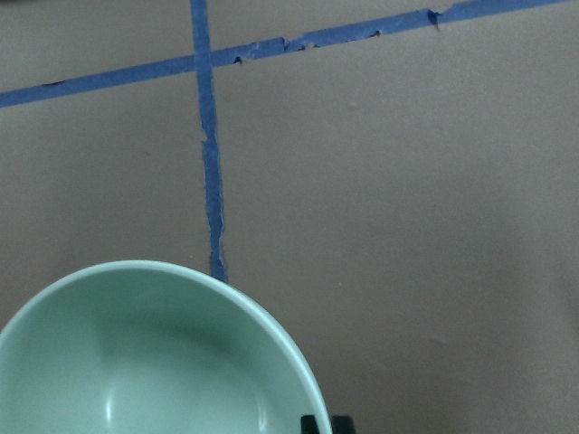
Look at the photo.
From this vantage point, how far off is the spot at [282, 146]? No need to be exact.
23cm
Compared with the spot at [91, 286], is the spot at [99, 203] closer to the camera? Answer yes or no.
no
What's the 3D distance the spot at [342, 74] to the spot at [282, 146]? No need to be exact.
5cm
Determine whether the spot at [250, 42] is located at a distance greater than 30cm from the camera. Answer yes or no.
no
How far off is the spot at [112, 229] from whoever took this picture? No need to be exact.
24cm
